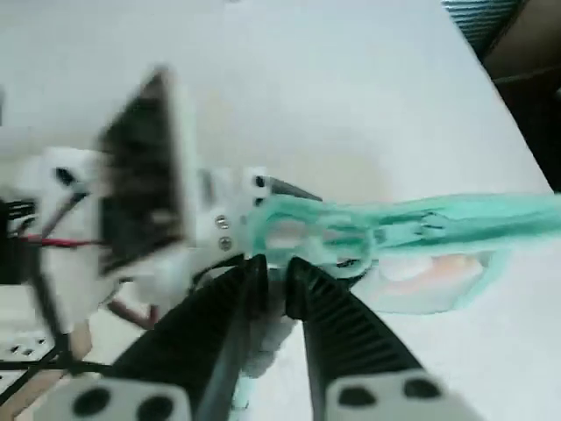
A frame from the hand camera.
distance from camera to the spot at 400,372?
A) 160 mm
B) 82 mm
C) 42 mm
B) 82 mm

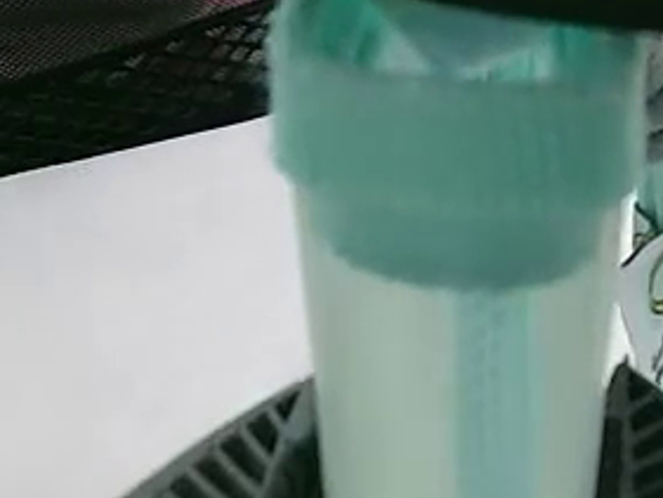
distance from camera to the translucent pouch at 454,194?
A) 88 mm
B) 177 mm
A) 88 mm

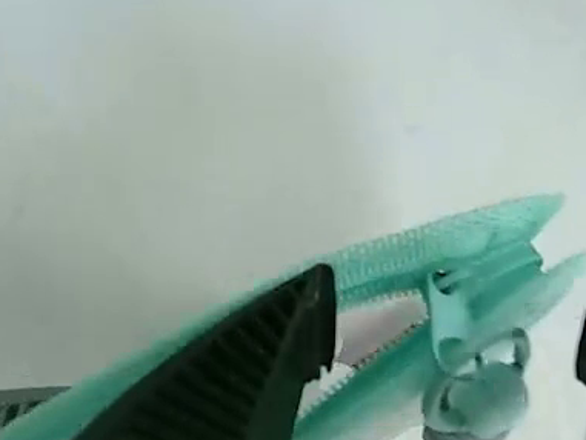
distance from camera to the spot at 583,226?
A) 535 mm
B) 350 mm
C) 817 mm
B) 350 mm

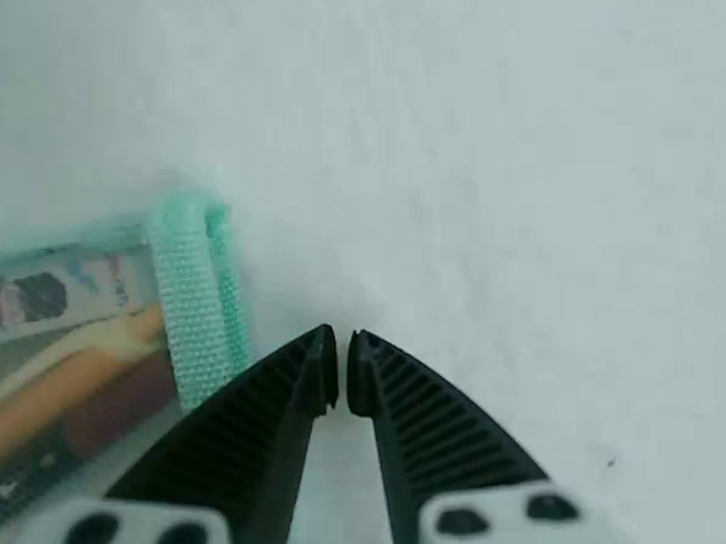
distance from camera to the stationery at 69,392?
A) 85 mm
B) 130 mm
B) 130 mm

